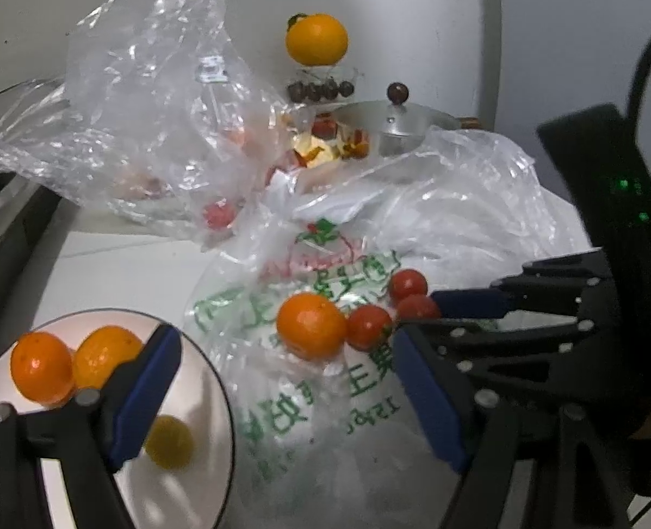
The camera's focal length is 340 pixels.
The surface at (384, 86) sits deeper in the scene than the surface at (100, 282), by 16 inches.
When the surface at (448, 127) and the surface at (342, 196) are compared by camera distance, the farther is the surface at (448, 127).
Going straight from the surface at (45, 104) to the surface at (448, 127) covers 20 inches.
In camera coordinates, the surface at (382, 197) has a depth of 10 inches.
Taking depth into account, the surface at (100, 282) and the surface at (384, 86) are 26 inches apart.
The surface at (45, 104) has a depth from the camera of 10 inches.
